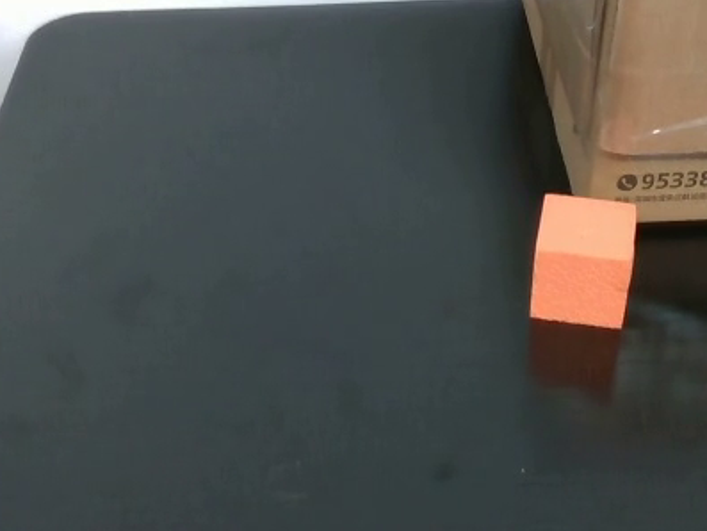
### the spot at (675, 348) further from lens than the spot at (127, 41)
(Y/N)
N

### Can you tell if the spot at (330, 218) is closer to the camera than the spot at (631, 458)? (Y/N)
N

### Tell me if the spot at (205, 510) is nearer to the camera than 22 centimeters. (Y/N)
N

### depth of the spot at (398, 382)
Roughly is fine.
about 41 centimeters

